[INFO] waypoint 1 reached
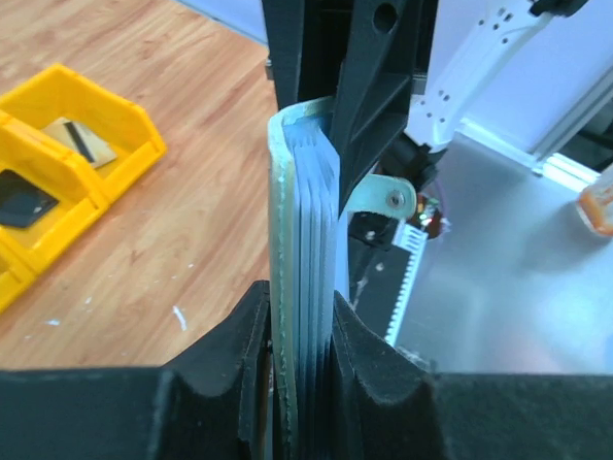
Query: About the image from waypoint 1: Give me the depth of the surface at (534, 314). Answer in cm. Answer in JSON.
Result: {"answer_cm": 67.3}
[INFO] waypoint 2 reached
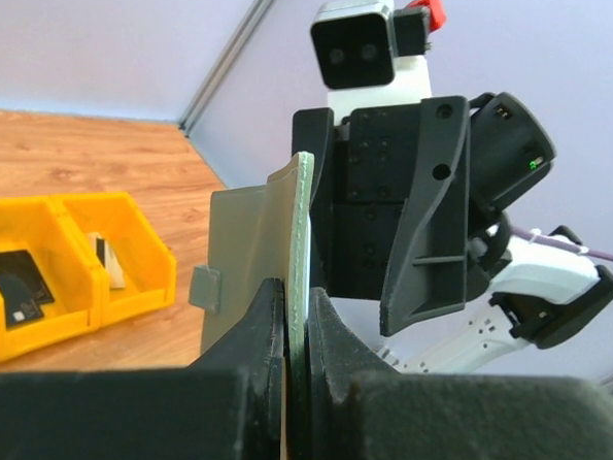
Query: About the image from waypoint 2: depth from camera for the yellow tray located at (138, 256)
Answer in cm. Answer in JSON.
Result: {"answer_cm": 65.2}
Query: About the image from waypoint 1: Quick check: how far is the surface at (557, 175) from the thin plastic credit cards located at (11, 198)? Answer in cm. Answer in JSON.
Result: {"answer_cm": 92.6}
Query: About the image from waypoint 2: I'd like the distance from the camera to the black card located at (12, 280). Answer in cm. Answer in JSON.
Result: {"answer_cm": 53.7}
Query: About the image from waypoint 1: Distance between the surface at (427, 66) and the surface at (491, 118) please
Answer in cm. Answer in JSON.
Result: {"answer_cm": 75.2}
